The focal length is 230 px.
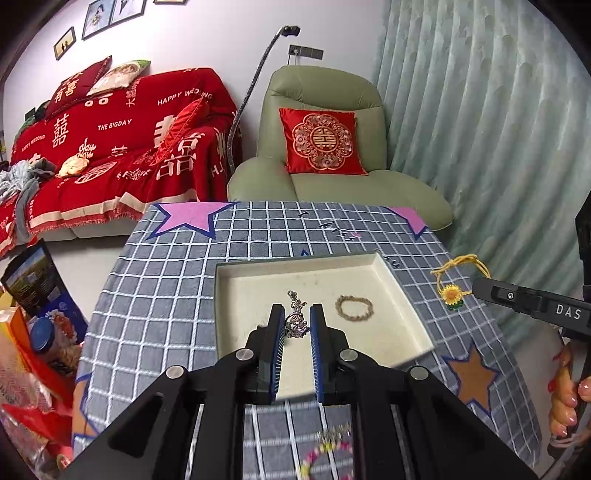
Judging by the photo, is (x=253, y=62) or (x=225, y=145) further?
(x=253, y=62)

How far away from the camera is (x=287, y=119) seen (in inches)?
39.76

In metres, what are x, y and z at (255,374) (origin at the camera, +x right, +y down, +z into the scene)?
(-0.015, 0.042, 0.070)

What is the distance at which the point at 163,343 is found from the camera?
0.837 feet

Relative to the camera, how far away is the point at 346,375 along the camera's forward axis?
70 millimetres

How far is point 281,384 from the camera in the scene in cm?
24.3

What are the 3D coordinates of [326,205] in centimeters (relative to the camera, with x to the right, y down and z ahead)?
(7.5, -12.6, 59.0)

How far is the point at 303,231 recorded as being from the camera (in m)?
0.481

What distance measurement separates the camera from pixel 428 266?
18.00 inches

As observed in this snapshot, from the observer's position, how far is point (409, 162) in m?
1.167

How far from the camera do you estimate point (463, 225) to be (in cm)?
83.0

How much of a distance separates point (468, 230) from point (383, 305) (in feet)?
2.524

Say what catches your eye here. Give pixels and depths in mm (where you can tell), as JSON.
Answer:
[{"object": "cream-lined green tray", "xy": [388, 271], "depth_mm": 382}, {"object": "checked tablecloth", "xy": [166, 281], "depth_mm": 335}, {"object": "silver brooch", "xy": [296, 318]}, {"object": "green armchair", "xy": [329, 186], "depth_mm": 931}, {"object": "beaded brown bracelet", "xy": [354, 308]}]

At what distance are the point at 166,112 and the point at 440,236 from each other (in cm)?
174.2

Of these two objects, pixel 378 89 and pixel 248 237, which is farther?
pixel 378 89

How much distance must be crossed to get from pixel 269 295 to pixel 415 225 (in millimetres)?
466

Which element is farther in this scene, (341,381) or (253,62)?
(253,62)

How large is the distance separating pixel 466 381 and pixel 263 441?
315 mm
